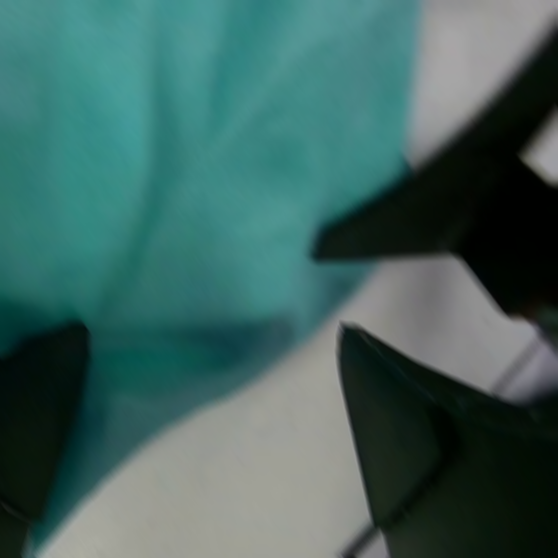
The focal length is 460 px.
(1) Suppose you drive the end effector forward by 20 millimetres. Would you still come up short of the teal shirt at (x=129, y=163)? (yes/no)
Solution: Yes.
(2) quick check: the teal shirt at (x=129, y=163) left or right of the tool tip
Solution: left
